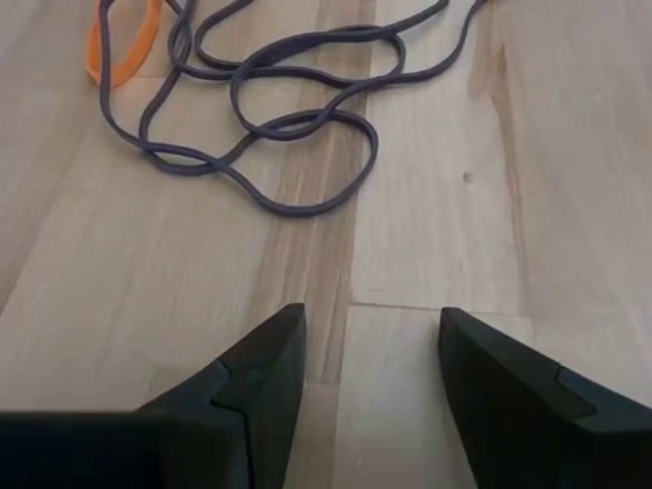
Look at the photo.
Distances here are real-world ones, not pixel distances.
**Length of the straight line joining the spot at column 462, row 132 and the spot at column 571, row 344?**
Taking depth into account, the spot at column 462, row 132 and the spot at column 571, row 344 are 7.0cm apart.

**Estimate how far from the lens the spot at column 212, row 227 is.**
The camera is separated from the spot at column 212, row 227 by 12.7cm.

**How much depth separates the spot at column 571, row 344 from the spot at column 462, row 132?**
Subtracting the depth of the spot at column 571, row 344 from that of the spot at column 462, row 132 gives 3.2cm.

**Please verify whether the lens is less than 7cm from the spot at column 37, row 329. (yes/no)**
no

**camera to the spot at column 87, row 375 distance pls**
Measured from the camera, the spot at column 87, row 375 is 11.0cm away.

**Let me know the depth of the spot at column 398, row 87.**
The range from the camera to the spot at column 398, row 87 is 14.8cm.

**The spot at column 52, row 118 is how far from the camera?**
Seen from the camera, the spot at column 52, row 118 lies at a depth of 15.1cm.

